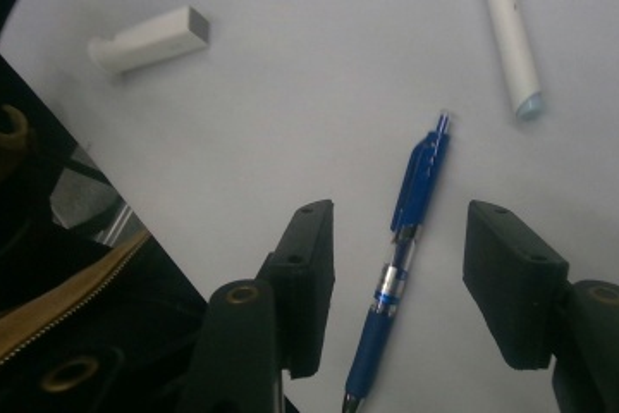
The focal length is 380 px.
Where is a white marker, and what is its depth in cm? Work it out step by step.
Location: (518, 62)
Opposite edges: (503, 61), (529, 55)
Size in pixels = √((529 - 503)² + (61 - 55)²) = 27 px
Physical size ≈ 1.1 cm
Distance = focal length × physical size / size in pixels = 380 × 1.1 / 27 = 15.5 cm
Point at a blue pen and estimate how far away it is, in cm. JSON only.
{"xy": [429, 152], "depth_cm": 17.4}
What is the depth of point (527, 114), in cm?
16.3
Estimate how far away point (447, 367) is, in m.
0.162
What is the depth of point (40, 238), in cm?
30.6
